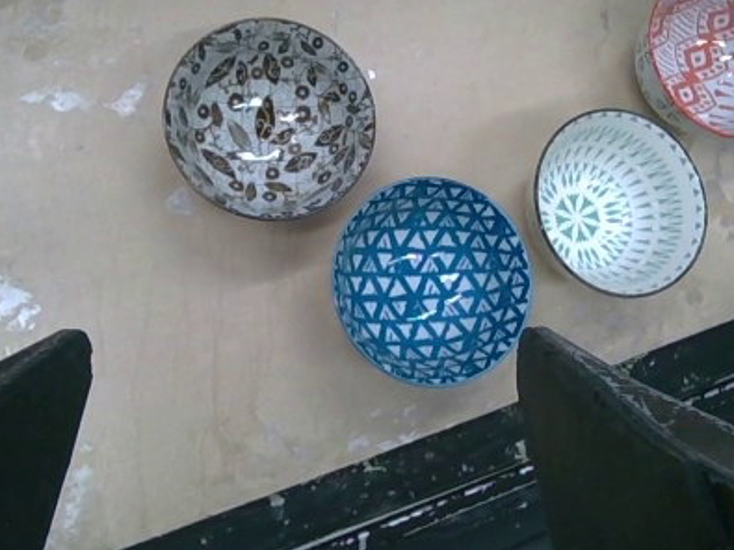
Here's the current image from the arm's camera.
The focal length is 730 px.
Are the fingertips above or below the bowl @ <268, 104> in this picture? Below
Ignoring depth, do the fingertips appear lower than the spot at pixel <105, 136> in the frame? Yes
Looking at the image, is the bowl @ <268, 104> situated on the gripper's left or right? Left
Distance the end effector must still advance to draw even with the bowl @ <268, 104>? 10.8 in
